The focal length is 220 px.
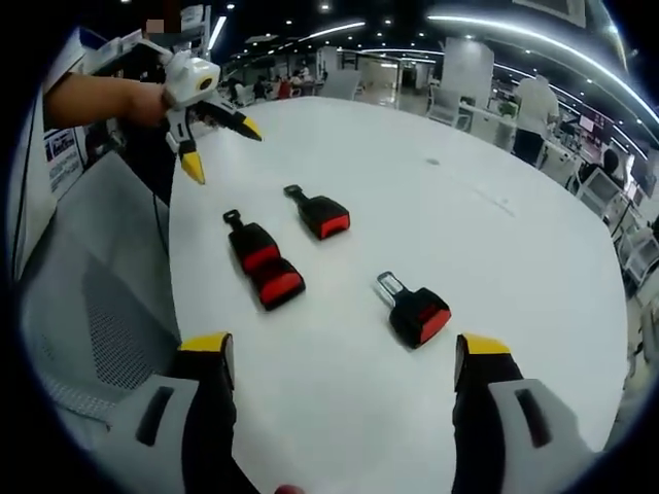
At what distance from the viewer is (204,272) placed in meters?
0.26

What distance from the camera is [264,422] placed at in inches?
5.33

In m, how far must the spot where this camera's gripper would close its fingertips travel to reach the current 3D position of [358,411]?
0.08

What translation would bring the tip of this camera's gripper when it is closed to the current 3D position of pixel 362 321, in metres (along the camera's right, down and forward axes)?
(0.025, 0.015, 0.090)

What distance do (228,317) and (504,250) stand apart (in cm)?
42.6

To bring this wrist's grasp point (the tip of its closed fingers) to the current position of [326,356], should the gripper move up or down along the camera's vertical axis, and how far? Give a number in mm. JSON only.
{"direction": "down", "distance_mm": 41}

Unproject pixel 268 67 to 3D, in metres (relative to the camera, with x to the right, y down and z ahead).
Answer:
(-1.486, -4.000, 3.455)

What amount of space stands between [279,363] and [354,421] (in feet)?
0.29

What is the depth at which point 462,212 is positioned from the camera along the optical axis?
0.38 metres

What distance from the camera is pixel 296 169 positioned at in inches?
18.76

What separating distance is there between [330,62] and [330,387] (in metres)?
5.43

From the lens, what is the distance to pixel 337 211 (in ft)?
0.99

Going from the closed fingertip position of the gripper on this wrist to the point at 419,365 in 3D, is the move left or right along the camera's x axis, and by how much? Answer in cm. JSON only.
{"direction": "right", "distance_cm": 7.7}

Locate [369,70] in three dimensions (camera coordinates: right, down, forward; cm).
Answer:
(74.7, -389.9, 361.0)

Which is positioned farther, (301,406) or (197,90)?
(197,90)

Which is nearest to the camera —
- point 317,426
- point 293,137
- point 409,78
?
point 317,426

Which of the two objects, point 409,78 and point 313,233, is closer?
point 313,233

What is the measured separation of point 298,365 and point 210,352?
11.8cm

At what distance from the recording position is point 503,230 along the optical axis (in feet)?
1.12

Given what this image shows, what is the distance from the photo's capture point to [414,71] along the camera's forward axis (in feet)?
10.78

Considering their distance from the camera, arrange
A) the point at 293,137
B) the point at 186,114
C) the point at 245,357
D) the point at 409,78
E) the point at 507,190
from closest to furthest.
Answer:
the point at 245,357, the point at 186,114, the point at 507,190, the point at 293,137, the point at 409,78

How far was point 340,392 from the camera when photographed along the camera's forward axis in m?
0.16

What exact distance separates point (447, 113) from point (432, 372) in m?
3.25

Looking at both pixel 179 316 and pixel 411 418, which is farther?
pixel 179 316

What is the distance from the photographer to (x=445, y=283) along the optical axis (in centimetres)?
25.0

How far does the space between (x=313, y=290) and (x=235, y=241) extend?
118mm

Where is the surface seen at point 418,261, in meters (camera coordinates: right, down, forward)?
(0.112, 0.019, 0.278)
